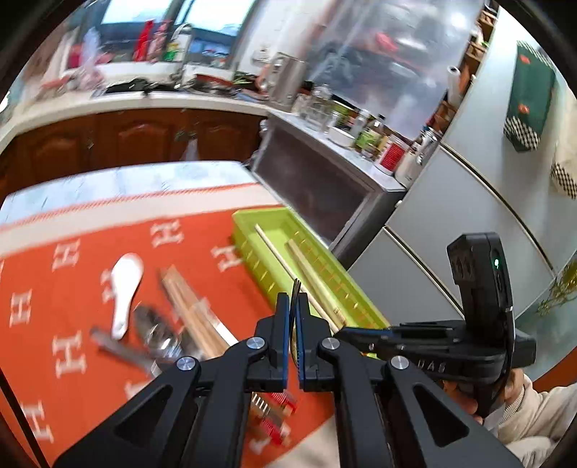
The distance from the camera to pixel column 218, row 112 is 76 cm.
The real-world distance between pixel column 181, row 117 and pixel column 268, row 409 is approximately 90 cm.
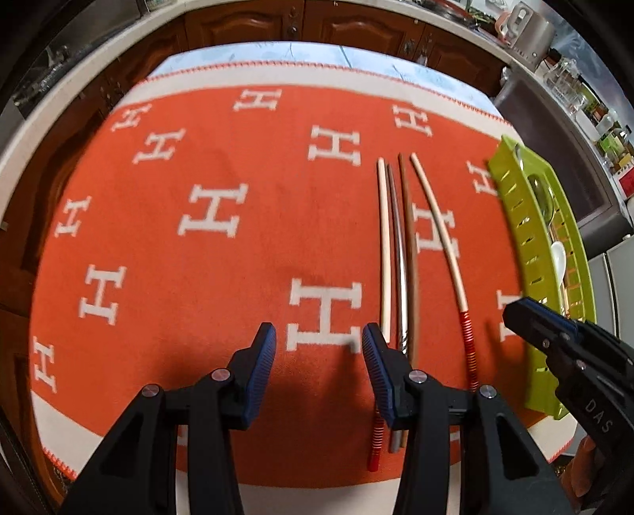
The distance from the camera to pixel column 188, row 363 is 13 cm.
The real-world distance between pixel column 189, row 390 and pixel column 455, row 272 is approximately 19 cm.
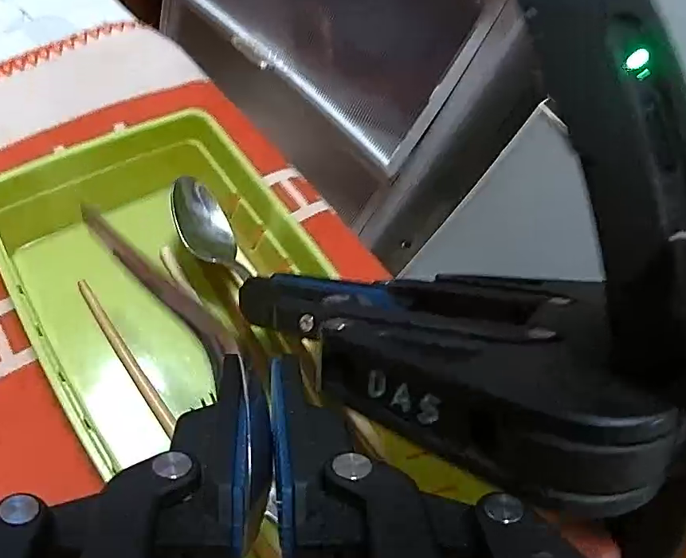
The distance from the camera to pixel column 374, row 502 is 7 cm.
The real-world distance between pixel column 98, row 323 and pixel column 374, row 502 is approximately 17 cm.
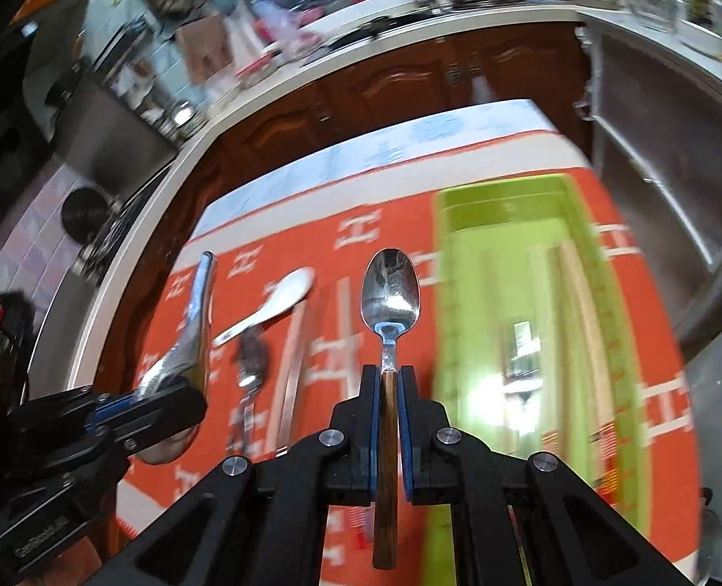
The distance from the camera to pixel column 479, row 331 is 22 cm.
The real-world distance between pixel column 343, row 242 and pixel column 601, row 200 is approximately 28 cm.
